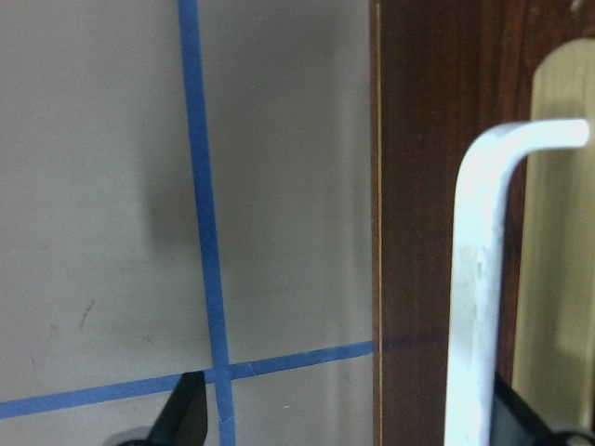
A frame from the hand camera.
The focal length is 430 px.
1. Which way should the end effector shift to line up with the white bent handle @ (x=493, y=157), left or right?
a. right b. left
a.
